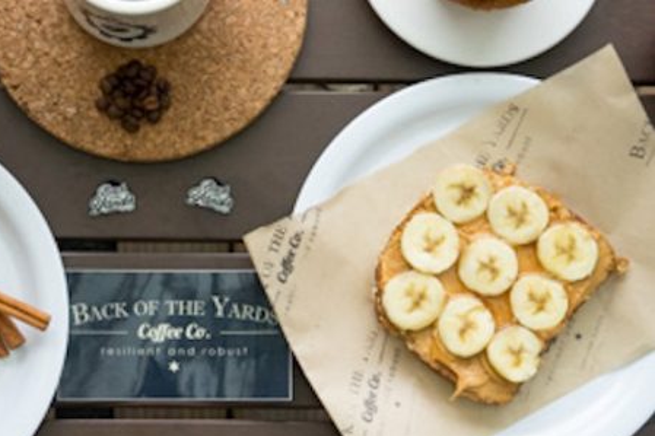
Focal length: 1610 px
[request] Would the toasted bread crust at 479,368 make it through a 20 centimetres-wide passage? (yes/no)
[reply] yes
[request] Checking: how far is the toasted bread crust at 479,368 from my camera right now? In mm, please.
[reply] roughly 654 millimetres
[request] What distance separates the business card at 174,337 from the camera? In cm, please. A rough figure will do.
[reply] roughly 67 centimetres
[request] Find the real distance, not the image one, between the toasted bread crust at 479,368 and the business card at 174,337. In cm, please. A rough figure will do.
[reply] roughly 13 centimetres
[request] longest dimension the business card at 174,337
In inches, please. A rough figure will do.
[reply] roughly 4 inches
